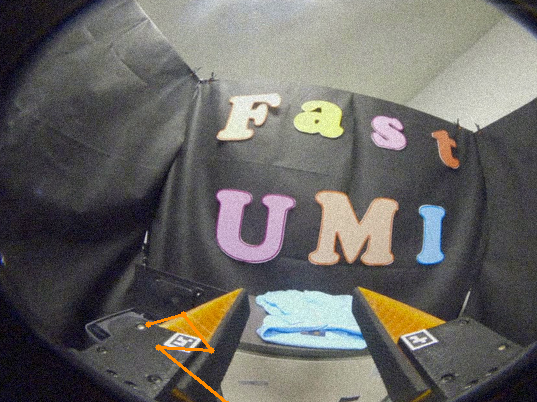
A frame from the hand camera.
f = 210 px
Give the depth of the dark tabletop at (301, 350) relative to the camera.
Around 221mm.

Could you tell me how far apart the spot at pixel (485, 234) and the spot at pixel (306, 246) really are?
Around 892mm.

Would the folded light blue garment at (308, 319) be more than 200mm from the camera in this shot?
Yes.

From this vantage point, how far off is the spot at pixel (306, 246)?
Around 702mm.

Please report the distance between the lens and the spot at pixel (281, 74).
Around 1662mm.

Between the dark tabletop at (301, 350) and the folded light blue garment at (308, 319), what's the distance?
Around 93mm.

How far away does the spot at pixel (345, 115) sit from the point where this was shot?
Around 838mm.

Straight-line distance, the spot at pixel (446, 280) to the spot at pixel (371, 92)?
Around 1997mm.

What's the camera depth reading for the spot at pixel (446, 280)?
Around 573mm.

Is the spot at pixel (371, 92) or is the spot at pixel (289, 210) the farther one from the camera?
The spot at pixel (371, 92).

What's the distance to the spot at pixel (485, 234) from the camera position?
Around 588mm.

